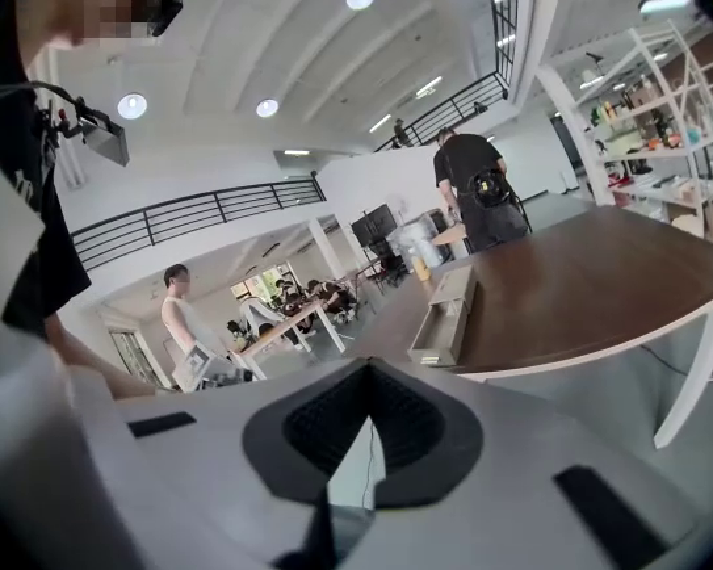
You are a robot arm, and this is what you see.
Let me know the depth of the spot at pixel (415, 241). (in meters) No need to be exact.
3.0 m
Can you tell me which is farther away, the spot at pixel (225, 147) or the spot at pixel (360, 319)?
The spot at pixel (225, 147)
So how far away from us is the spot at pixel (229, 238) in this picture in meters? No need to be exact.
3.6 m
what is distance between the spot at pixel (380, 134) and the spot at pixel (437, 122)
(in meters) No need to be exact.
3.7 m
What's the depth to the spot at pixel (297, 230) in meters? No need to be exact.
5.5 m
Compute the depth of the spot at pixel (380, 134) in camera coordinates. (in meters) No need to be exact.
7.3 m
